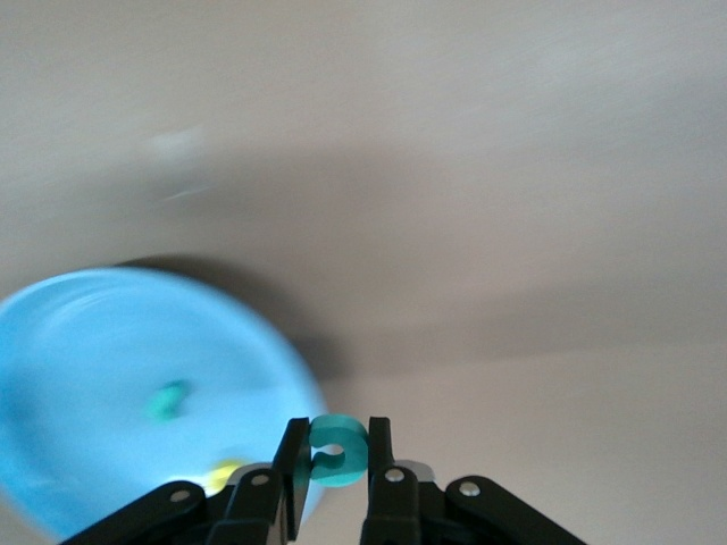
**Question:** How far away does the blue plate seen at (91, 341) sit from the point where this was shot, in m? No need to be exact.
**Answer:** 0.24 m or so.

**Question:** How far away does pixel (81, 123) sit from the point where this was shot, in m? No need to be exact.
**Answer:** 0.21 m or so.

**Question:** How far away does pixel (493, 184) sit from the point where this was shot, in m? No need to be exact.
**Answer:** 0.21 m or so.

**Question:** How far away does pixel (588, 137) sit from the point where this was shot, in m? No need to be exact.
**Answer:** 0.20 m or so.

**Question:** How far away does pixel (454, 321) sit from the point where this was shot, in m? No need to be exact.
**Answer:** 0.24 m or so.

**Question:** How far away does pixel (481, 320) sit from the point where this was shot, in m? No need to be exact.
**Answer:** 0.24 m or so.

